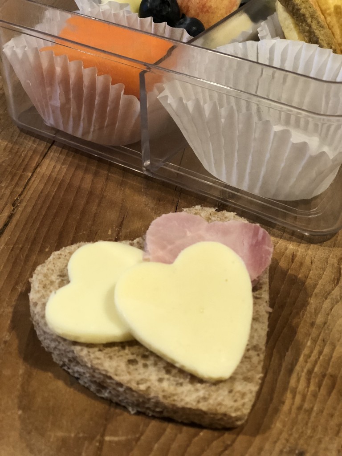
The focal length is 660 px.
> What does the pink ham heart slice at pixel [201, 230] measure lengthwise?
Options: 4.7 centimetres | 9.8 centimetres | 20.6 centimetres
4.7 centimetres
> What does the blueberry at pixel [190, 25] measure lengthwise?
1.3 centimetres
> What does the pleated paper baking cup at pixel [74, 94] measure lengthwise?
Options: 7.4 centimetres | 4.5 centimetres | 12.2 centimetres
7.4 centimetres
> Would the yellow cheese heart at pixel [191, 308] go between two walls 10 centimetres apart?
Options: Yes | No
Yes
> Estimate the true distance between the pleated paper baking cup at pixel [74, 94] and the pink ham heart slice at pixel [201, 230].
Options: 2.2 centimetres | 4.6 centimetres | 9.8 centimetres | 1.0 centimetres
9.8 centimetres
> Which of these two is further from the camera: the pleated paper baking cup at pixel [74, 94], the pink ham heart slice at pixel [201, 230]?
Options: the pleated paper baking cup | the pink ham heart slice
the pleated paper baking cup
